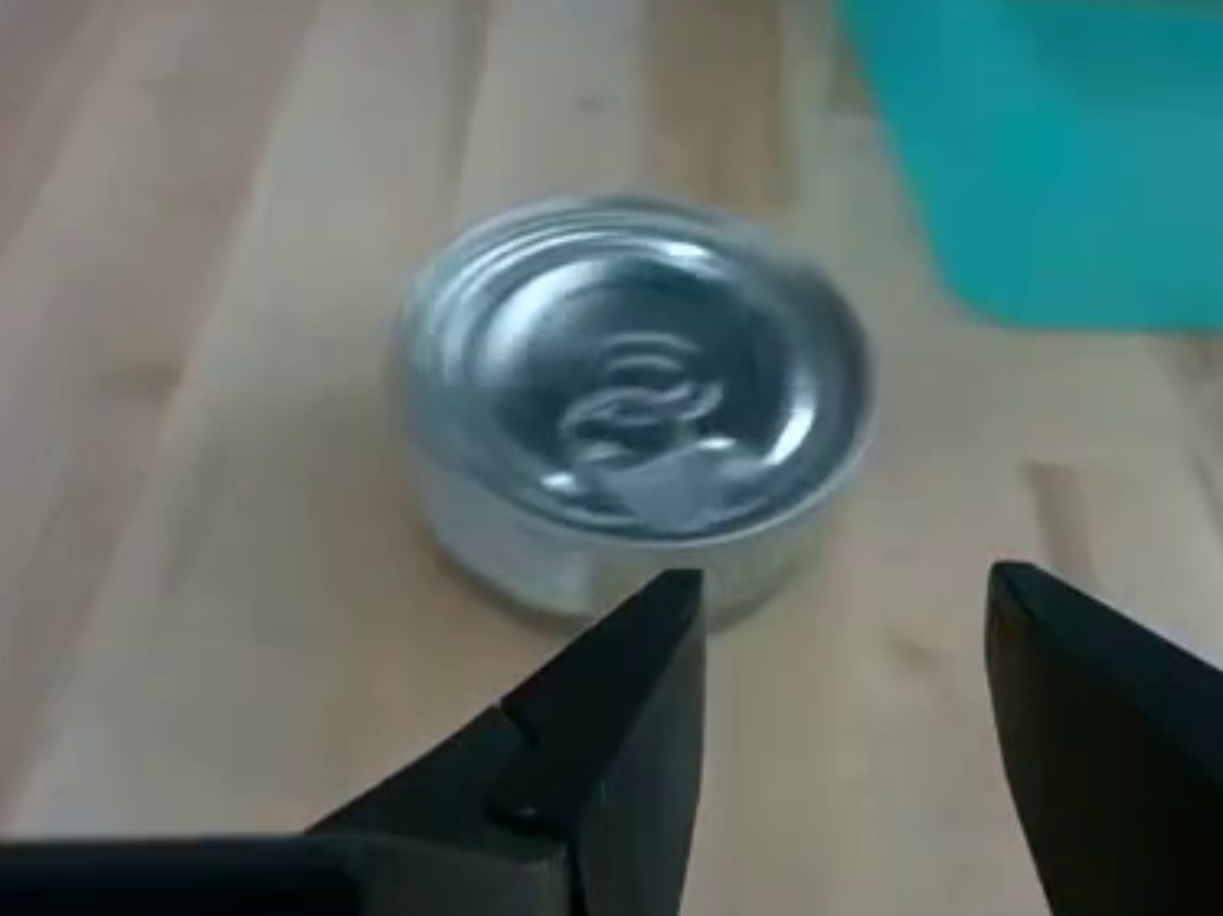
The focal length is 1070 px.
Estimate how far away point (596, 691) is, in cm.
7.6
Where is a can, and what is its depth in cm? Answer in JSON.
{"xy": [632, 381], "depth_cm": 19.0}
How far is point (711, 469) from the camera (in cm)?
17.9
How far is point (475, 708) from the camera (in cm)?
18.0
